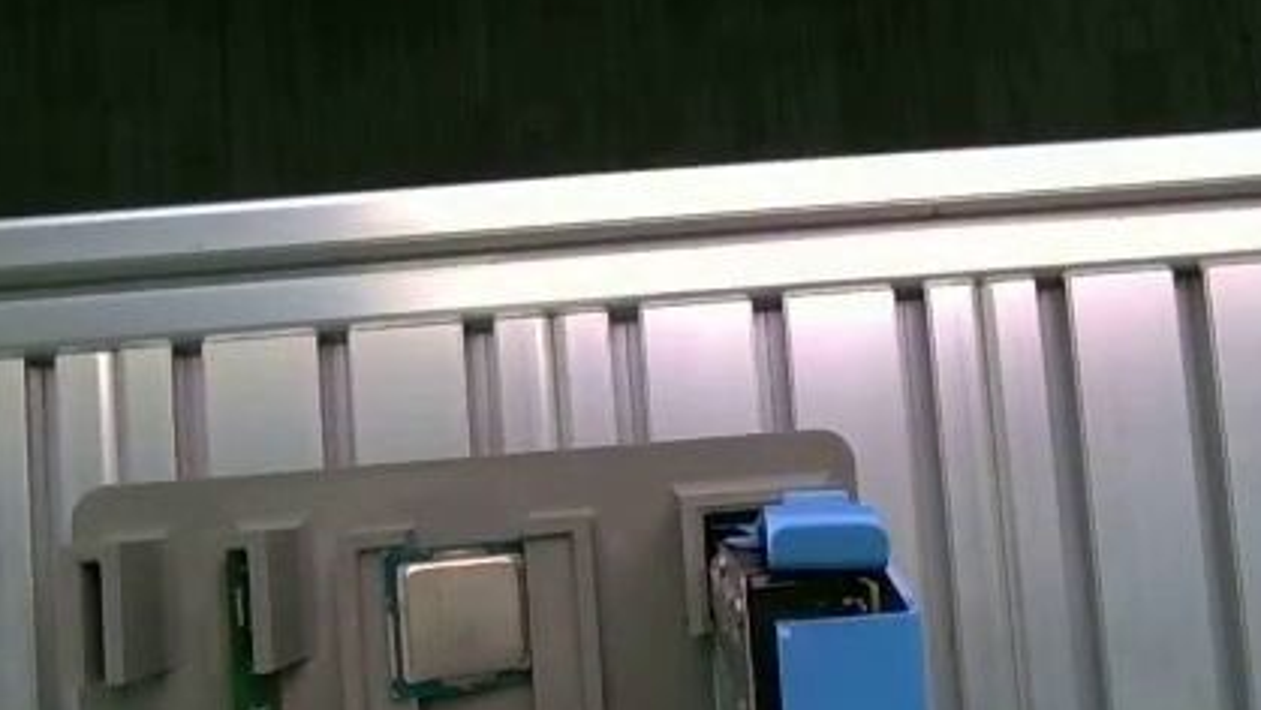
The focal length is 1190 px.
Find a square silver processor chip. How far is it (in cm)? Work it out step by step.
Position in the image: (461, 603)
Opposite edges: (397, 622), (523, 613)
Size in pixels = sqrt((523 - 397)**2 + (622 - 613)**2) = 126 px
Physical size ~ 3.1 cm
Depth = focal length * physical size / size in pixels = 1190 * 3.1 / 126 = 29.3 cm
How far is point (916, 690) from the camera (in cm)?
16.5
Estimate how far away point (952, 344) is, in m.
0.329
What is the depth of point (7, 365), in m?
0.316
